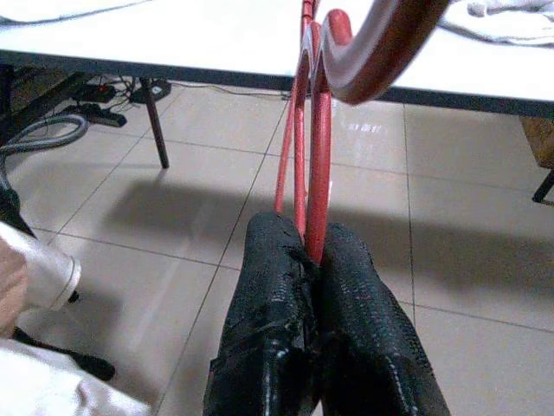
From the lens, pixel (62,27) is about 15.9 in away.
Pixel (187,56) lies at roughly 13.4 in from the camera.
Seen from the camera, pixel (132,49) lies at a depth of 13.9 in.
Pixel (97,247) sits 40.9 in from the camera.
